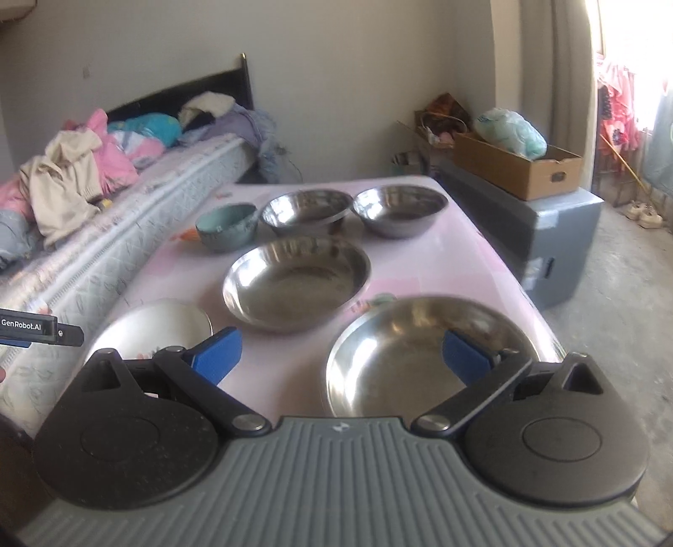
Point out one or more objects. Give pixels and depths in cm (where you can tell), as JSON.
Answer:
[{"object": "wide steel dish", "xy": [295, 280], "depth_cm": 40.6}, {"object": "teal ceramic bowl", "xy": [227, 225]}, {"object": "grey case", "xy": [539, 236], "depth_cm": 78.3}, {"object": "cardboard box", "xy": [517, 168], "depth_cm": 75.0}]

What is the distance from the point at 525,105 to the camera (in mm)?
1190

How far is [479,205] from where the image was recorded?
3.037 feet

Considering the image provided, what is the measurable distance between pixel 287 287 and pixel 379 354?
0.15 meters

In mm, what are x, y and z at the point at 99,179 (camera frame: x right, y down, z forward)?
(-714, -236, 711)

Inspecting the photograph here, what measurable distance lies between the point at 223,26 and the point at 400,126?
136.8 centimetres

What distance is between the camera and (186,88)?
157.3cm

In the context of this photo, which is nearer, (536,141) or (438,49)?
(536,141)

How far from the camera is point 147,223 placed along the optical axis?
56.3 cm

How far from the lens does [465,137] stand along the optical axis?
36.92 inches

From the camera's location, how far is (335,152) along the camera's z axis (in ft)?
6.63

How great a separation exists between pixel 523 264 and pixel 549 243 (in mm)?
113

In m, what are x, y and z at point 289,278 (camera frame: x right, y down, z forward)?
(-0.068, 0.026, 0.411)

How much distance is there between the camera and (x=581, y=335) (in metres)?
0.89

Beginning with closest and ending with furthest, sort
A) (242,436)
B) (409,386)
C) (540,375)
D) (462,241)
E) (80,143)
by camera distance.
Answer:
1. (242,436)
2. (540,375)
3. (409,386)
4. (462,241)
5. (80,143)

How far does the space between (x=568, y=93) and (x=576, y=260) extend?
2.374 ft

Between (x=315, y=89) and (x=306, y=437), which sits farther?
(x=315, y=89)

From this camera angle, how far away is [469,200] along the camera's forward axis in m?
0.98
